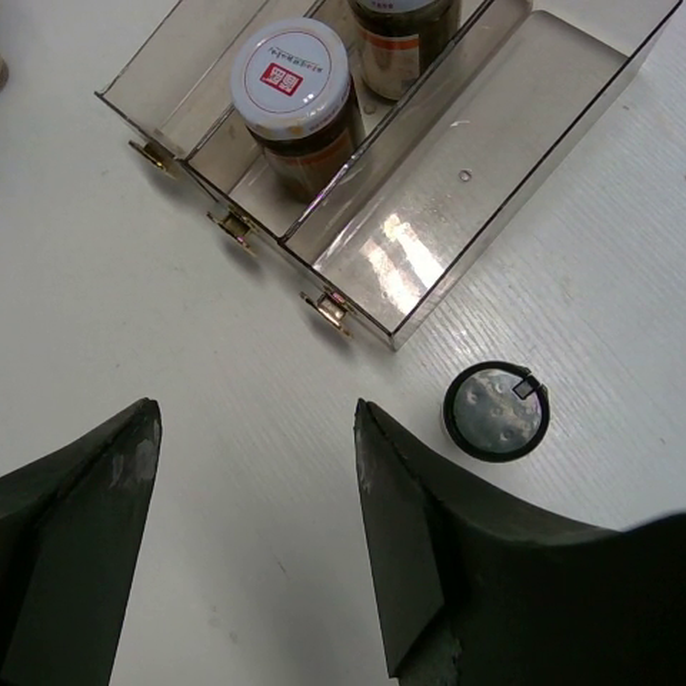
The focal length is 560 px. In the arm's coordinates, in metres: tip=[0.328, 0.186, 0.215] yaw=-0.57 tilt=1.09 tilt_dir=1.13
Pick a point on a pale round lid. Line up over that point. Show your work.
Pale round lid: pixel (290, 72)
Spot straight below the gripper: (348, 439)
Offset right in the picture ~ -0.014 m
Offset up in the picture ~ 0.175 m
Picture right, in the arm's axes = (cos(yaw), sin(yaw)) = (cos(-0.57), sin(-0.57)) = (0.842, -0.540)
Picture up, in the arm's axes = (-sin(yaw), cos(yaw)) = (0.540, 0.842)
Move = offset right * picture right + offset up * picture up = -0.014 * (0.842, -0.540) + 0.175 * (0.540, 0.842) = (0.083, 0.155) m
Goal = tip + move = (0.328, 0.186) + (0.083, 0.155) = (0.411, 0.341) m
Distance to move = sqrt(0.083**2 + 0.155**2) = 0.176 m
Lined up before the move (within 0.02 m)? 0.176 >= 0.02, so no
